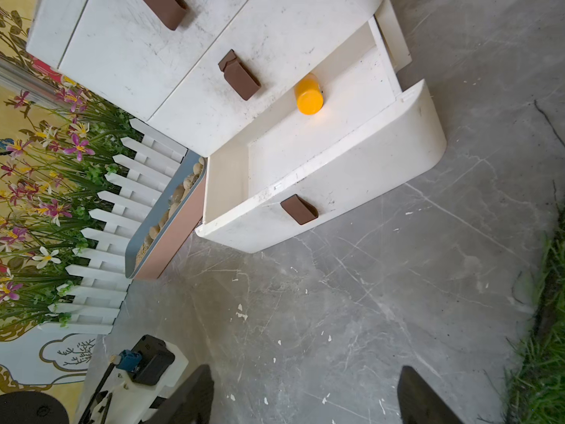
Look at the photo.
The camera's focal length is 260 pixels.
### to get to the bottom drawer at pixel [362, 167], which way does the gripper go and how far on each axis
Right 52 millimetres; up 35 millimetres; forward 156 millimetres.

